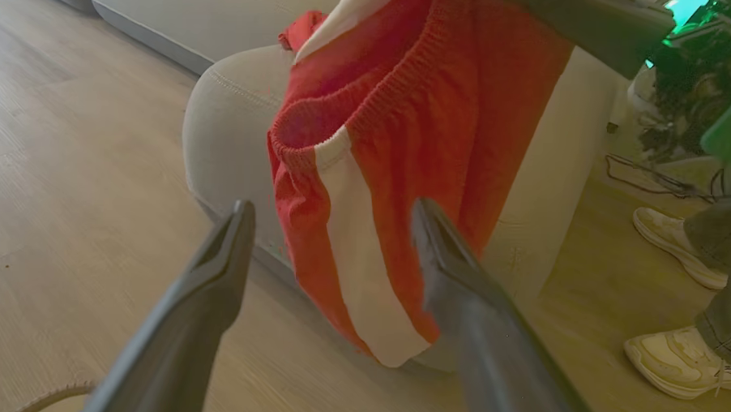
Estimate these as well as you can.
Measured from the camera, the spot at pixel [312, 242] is 242 millimeters away.
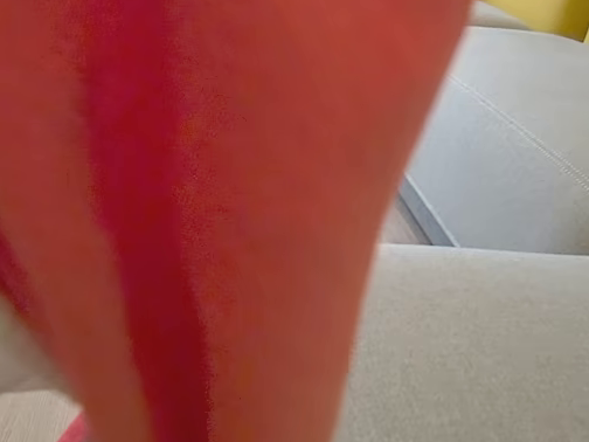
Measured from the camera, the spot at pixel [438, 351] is 408 millimeters away.
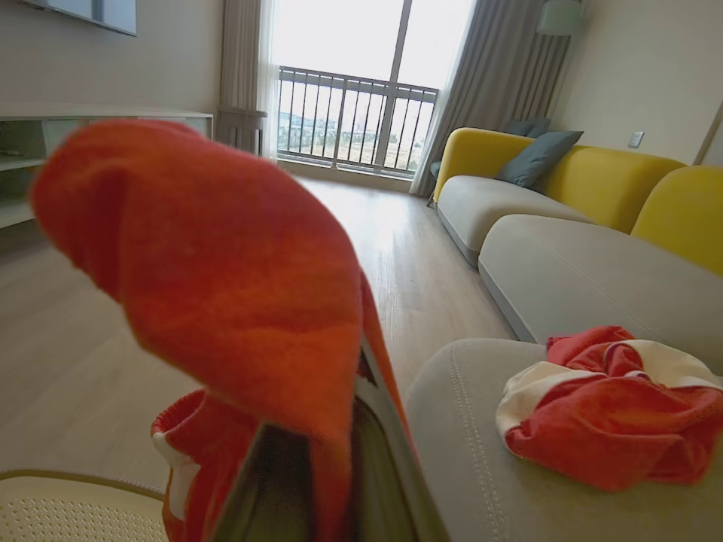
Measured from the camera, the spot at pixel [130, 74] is 2116 millimeters away.
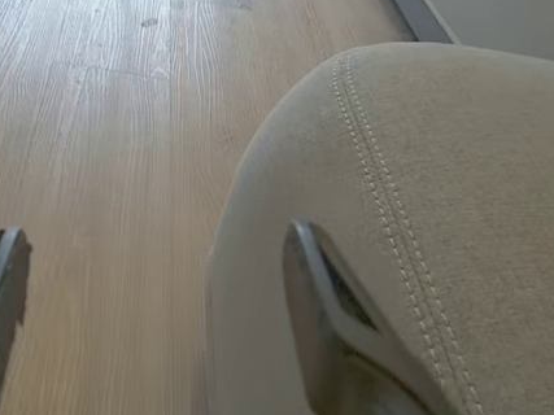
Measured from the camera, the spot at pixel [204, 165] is 827 millimeters away.
